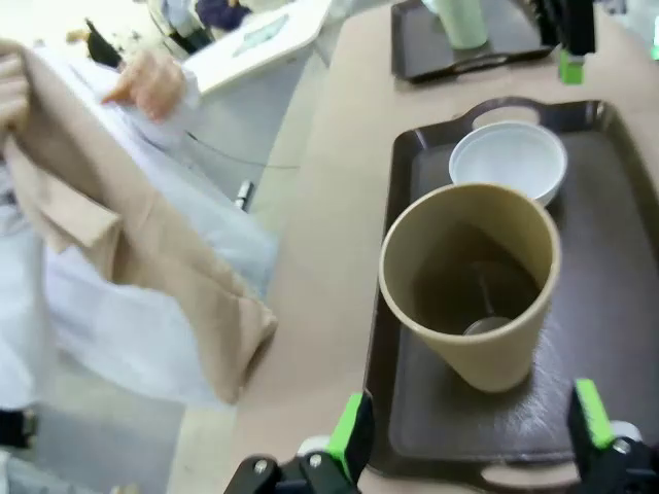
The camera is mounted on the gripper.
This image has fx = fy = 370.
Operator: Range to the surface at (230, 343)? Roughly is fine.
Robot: 35 centimetres from the camera.
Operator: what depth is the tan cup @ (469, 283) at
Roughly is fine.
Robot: 26 centimetres or so.
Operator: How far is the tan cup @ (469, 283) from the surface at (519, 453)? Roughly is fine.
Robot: My estimate is 14 centimetres.
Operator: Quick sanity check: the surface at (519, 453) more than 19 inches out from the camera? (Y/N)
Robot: N
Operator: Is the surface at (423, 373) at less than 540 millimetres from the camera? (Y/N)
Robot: Y
